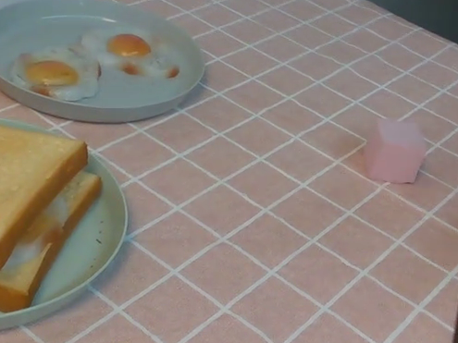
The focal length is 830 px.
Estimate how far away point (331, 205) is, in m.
0.63
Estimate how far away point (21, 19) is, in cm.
74.1
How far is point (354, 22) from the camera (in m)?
0.97
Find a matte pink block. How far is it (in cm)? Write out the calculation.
Pixel: (396, 146)
Endpoints: (365, 148), (425, 155)
Size in the image = √((425 - 365)² + (155 - 148)²) = 60 px
Physical size ≈ 4.7 cm
Depth = focal length · physical size / size in the image = 830 · 4.7 / 60 = 65.0 cm
